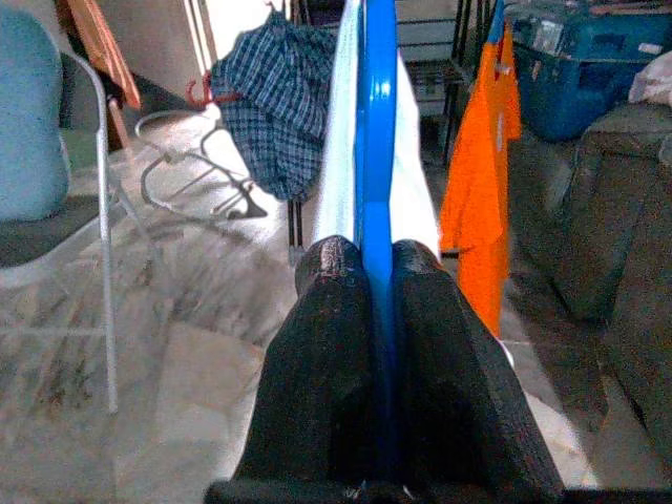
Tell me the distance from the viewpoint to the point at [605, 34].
0.865 m

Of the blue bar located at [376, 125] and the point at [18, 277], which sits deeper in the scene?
the point at [18, 277]

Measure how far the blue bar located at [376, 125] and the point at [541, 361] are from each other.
1.058 m

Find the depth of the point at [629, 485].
0.763 m

